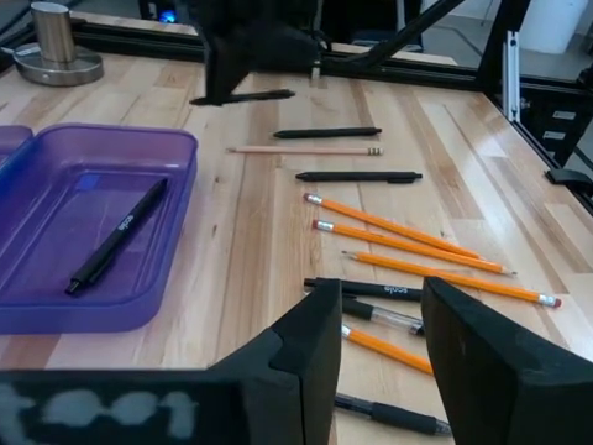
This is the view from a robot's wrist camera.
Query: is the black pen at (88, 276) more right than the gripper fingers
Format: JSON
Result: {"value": false}
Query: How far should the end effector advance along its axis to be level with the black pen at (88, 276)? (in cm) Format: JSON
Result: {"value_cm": 15.1}
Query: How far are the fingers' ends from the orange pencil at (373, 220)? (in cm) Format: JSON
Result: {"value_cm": 27.7}
